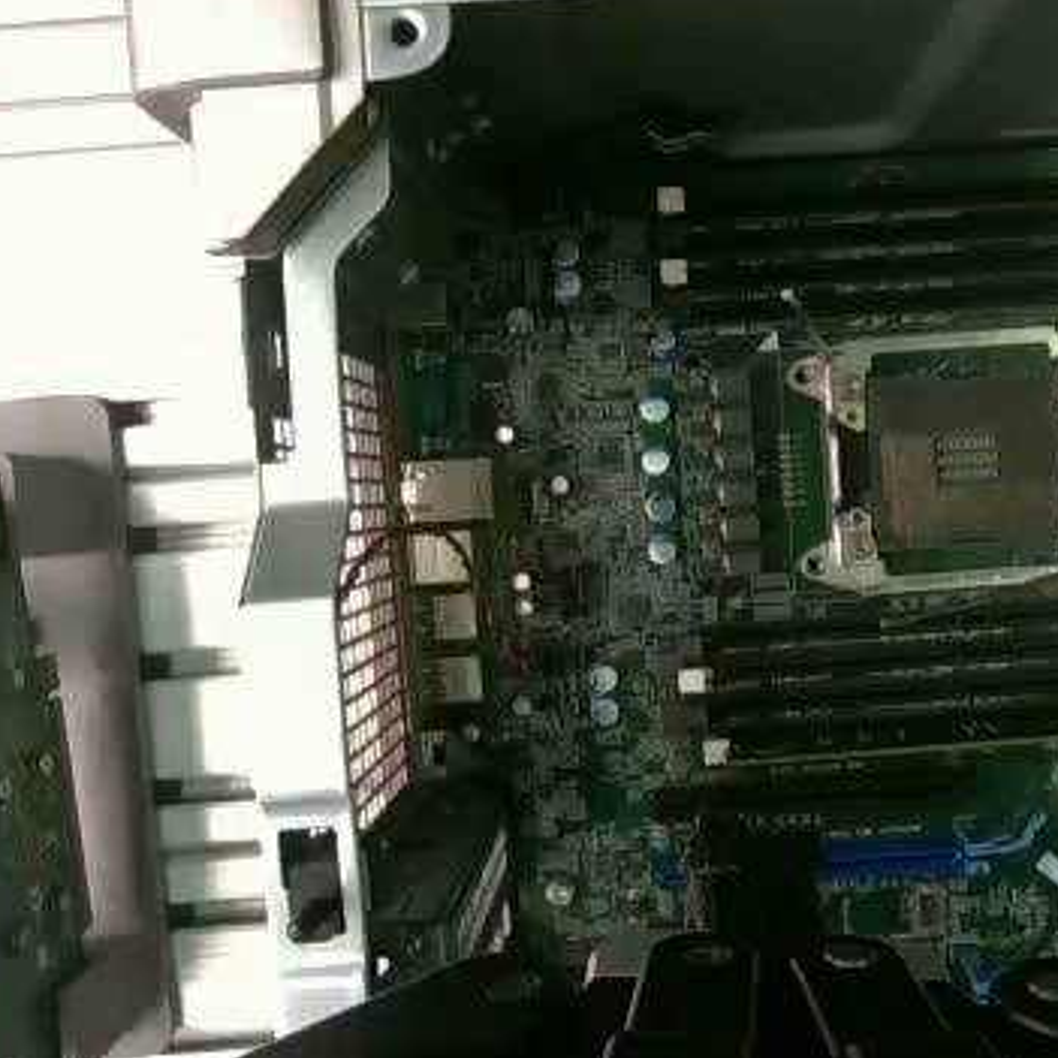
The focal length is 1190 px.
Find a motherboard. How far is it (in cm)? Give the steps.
Location: (938, 522)
Edges: (900, 158), (931, 954)
Apparent size = √((931 − 900)² + (954 − 158)²) = 797 px
Actual size ≈ 23.7 cm
Distance = focal length × actual size ÷ apparent size = 1190 × 23.7 ÷ 797 = 35.4 cm
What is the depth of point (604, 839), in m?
0.354
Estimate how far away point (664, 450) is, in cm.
34.6
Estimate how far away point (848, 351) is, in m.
0.350
